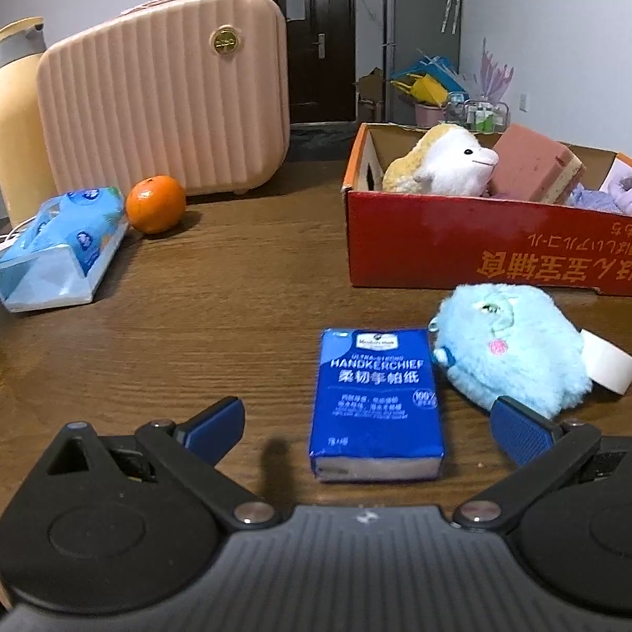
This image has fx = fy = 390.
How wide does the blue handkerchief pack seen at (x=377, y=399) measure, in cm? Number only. 5
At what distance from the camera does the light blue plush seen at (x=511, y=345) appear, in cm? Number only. 17
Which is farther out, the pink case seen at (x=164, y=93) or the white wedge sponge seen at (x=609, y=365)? pink case
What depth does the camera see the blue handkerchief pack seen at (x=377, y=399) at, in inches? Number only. 6
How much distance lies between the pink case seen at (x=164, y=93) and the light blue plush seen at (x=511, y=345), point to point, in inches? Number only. 15
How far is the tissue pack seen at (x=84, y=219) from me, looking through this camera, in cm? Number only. 26
